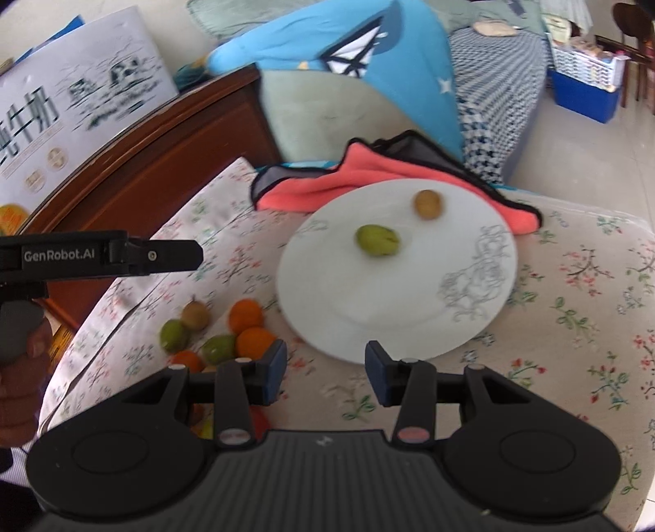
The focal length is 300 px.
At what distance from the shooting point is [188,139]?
1.241 ft

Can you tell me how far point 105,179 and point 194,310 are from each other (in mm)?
226

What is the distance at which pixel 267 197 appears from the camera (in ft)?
1.212

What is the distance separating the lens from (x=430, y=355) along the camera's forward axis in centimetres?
18.0

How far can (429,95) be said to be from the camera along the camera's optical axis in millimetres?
283

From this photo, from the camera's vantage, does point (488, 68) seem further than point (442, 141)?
Yes

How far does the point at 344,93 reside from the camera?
34.5cm

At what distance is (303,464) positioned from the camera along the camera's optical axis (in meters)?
0.049

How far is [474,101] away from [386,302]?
0.389 metres

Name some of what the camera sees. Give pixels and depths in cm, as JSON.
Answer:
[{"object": "brown fruit", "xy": [428, 204], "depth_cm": 25.7}, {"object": "white plate", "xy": [328, 295], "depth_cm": 25.0}, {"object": "green fruit", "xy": [377, 240], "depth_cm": 25.4}]

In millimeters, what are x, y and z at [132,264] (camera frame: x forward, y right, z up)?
(131, -96, 6)

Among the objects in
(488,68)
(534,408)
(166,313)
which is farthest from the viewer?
(488,68)

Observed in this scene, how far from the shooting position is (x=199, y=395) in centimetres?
8.2

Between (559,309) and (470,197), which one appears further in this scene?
(470,197)

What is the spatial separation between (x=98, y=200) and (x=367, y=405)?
0.386m

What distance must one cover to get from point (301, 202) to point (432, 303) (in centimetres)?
20.5

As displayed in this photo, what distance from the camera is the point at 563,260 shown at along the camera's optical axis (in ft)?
0.667

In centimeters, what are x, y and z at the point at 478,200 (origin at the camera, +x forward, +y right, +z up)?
(25.1, 14.5, 7.0)
